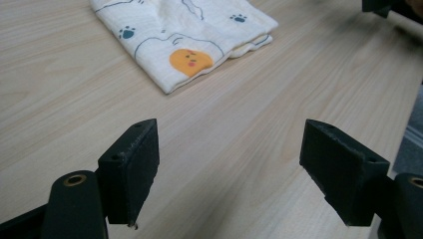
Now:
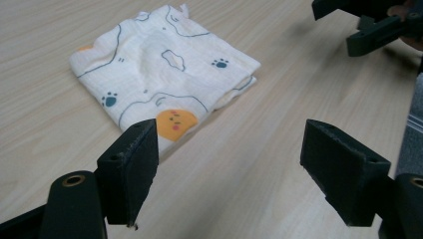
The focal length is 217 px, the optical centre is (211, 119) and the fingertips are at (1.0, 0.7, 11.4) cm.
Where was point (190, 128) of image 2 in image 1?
[204, 69]
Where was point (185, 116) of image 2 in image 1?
[201, 56]
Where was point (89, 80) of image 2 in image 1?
[107, 13]
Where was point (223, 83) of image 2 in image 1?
[241, 34]
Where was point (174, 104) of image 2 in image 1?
[190, 45]
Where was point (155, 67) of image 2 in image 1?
[174, 10]
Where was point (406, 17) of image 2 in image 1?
out of view
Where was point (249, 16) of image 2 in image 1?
out of view
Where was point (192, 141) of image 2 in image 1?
[205, 82]
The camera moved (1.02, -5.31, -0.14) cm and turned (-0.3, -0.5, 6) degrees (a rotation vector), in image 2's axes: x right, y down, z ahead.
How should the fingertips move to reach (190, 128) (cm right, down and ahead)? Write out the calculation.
In image 1: (204, 69)
Lens distortion: small
With the camera's turn undone = (204, 69) rotated by (0.3, 0.5, -6) degrees = (201, 69)
Shift in y = 69 - 128 = -59 px
Pixels from centre = 69 - 119 = -50 px
Depth = (focal length * move down - pixels from centre * move ahead) / shift = (217 * (-5.31) - (-50) * (-0.14)) / (-59) = (-1152.27 - 7) / (-59) = -1159.27 / (-59) = 19.6 cm
Right of the camera = (x - centre x) * depth / focal length = (190 - 211) * 19.6 / 217 = -1.9 cm
Down from the camera = (y - centre y) * depth / focal length = (128 - 119) * 19.6 / 217 = 0.8 cm
Offset = (right, down, depth) - fingertips = (-1.9, 0.8, 19.6) - (1.0, 0.7, 11.4) = (-2.9, 0.1, 8.2) cm
Between the fingers? no
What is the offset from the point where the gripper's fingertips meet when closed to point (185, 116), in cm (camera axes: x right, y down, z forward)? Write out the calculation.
In image 1: (201, 56)
Lens distortion: small
With the camera's turn undone = (201, 56) rotated by (0.3, 0.5, -6) degrees = (196, 56)
Shift in y = 56 - 116 = -60 px
Pixels from centre = 56 - 119 = -63 px
Depth = (focal length * move down - pixels from centre * move ahead) / shift = (217 * (-5.31) - (-63) * (-0.14)) / (-60) = (-1152.27 - 8.82) / (-60) = -1161.09 / (-60) = 19.4 cm
Right of the camera = (x - centre x) * depth / focal length = (185 - 211) * 19.4 / 217 = -2.3 cm
Down from the camera = (y - centre y) * depth / focal length = (116 - 119) * 19.4 / 217 = -0.3 cm
Offset = (right, down, depth) - fingertips = (-2.3, -0.3, 19.4) - (1.0, 0.7, 11.4) = (-3.3, -1.0, 8.0) cm
Between the fingers? no
